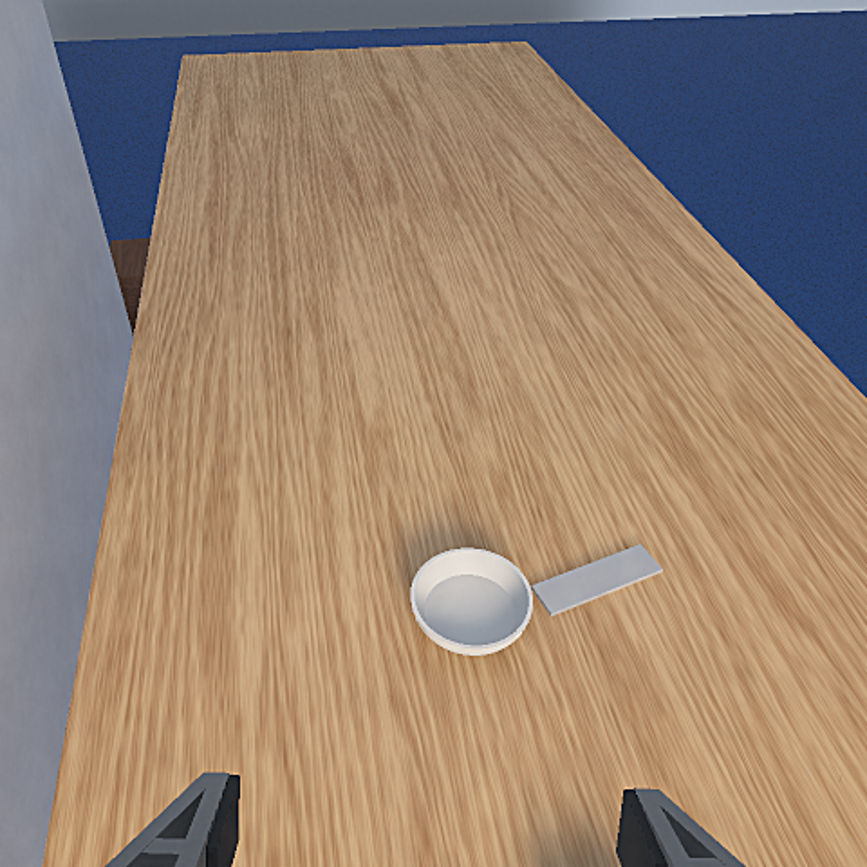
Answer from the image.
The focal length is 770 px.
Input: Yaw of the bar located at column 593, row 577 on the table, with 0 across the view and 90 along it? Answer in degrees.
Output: ~26°
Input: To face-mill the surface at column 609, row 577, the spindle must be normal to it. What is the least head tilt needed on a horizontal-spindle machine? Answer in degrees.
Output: ~89°
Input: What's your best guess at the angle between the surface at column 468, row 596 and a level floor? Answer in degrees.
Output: ~0°
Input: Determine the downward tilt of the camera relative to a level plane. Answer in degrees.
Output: ~42°
